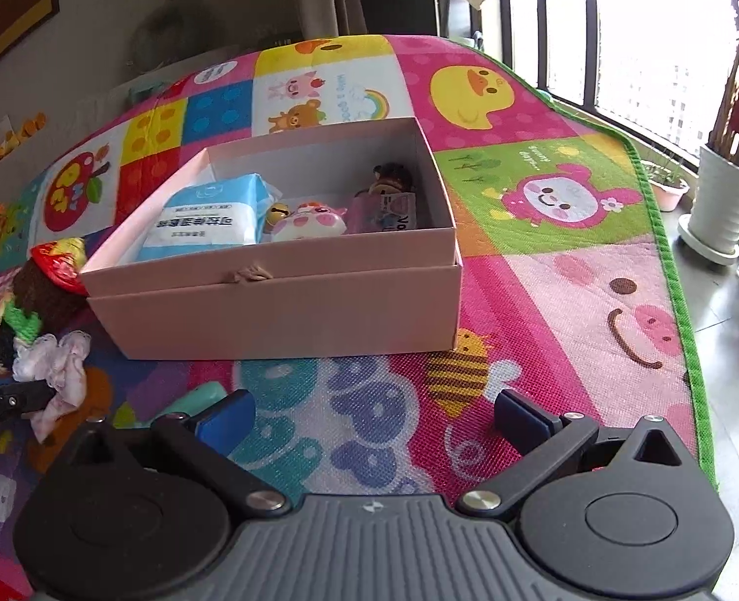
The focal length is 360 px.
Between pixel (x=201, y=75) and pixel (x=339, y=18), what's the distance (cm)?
40.1 centimeters

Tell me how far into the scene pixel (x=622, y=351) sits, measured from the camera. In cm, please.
16.3 centimeters

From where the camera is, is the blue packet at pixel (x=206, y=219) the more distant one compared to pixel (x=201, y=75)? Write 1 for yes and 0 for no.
0

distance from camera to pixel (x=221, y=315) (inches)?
6.4 inches

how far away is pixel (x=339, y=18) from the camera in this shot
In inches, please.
25.6 inches

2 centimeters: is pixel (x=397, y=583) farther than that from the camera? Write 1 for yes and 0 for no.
1

